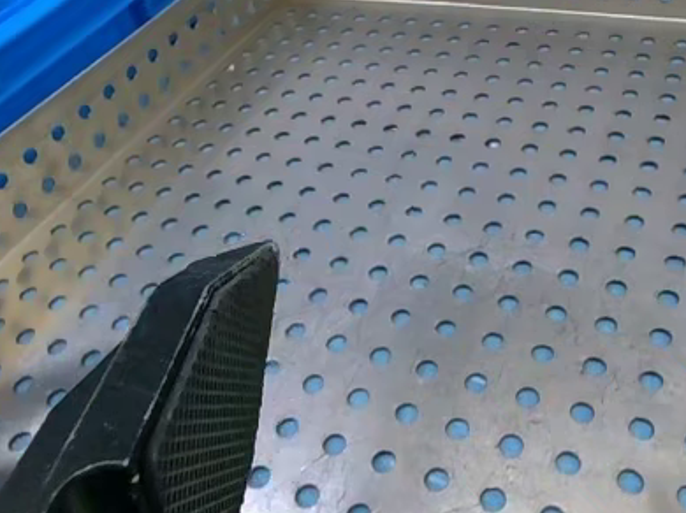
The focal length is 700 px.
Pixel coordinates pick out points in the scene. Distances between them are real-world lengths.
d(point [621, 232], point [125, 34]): 25 centimetres
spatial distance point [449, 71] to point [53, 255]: 19 centimetres
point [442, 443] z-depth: 19 centimetres
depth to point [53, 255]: 28 centimetres
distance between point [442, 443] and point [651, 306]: 8 centimetres
